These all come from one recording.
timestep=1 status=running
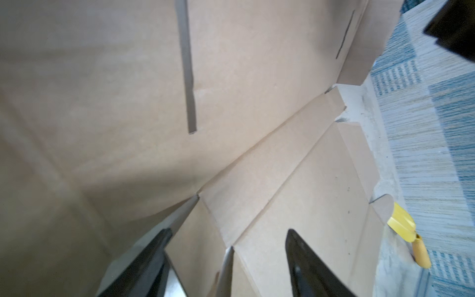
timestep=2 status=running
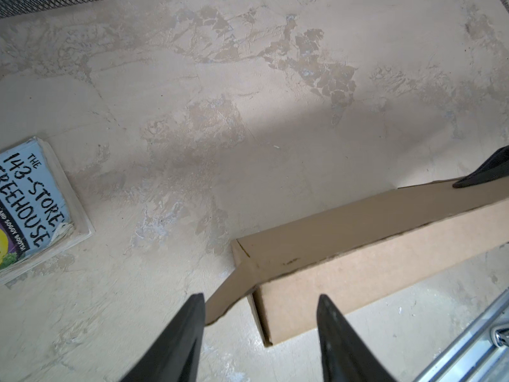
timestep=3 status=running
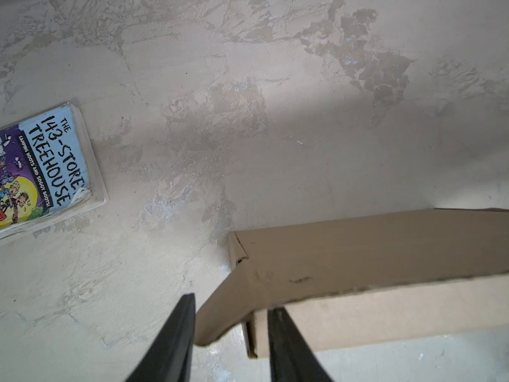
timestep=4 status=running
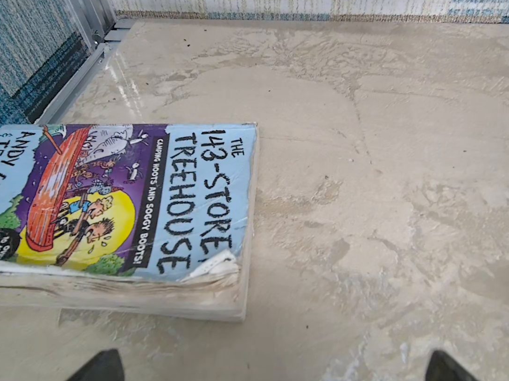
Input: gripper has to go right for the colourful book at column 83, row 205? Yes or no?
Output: No.
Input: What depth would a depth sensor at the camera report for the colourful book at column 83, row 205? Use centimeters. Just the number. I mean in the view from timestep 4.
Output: 18.4
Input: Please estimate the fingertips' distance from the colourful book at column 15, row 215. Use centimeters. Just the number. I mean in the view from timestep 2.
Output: 30.5
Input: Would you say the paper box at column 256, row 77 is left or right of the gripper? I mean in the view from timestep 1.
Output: right
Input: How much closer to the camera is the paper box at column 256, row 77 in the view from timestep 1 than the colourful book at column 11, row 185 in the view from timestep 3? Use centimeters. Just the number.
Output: 12.8
